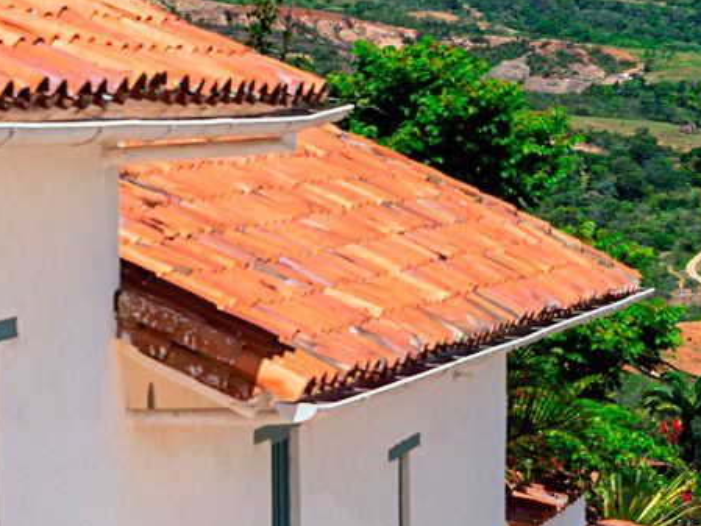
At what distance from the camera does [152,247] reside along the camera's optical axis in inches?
364

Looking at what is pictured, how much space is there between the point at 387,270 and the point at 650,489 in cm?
1876

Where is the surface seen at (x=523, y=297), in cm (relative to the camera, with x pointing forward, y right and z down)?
(1144, 70, 14)

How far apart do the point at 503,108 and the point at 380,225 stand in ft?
59.0

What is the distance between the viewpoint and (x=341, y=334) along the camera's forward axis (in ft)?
29.7

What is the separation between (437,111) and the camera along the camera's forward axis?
28827 millimetres

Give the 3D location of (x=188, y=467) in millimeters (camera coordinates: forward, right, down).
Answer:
(9104, -530, 668)

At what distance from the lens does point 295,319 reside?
894 centimetres

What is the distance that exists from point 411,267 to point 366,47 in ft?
63.1

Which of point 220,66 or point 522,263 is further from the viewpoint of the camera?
point 522,263

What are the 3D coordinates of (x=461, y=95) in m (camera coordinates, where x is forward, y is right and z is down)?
(29.18, 1.14, -1.72)

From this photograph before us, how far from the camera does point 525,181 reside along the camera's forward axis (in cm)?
2939

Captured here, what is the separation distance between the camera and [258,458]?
31.9ft

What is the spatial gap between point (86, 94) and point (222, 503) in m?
2.49

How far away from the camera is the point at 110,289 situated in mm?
8462

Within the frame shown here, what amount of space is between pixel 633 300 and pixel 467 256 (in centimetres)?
161

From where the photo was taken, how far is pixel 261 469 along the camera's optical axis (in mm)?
9780

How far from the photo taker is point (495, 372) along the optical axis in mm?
13512

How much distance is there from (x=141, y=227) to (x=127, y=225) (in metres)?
0.06
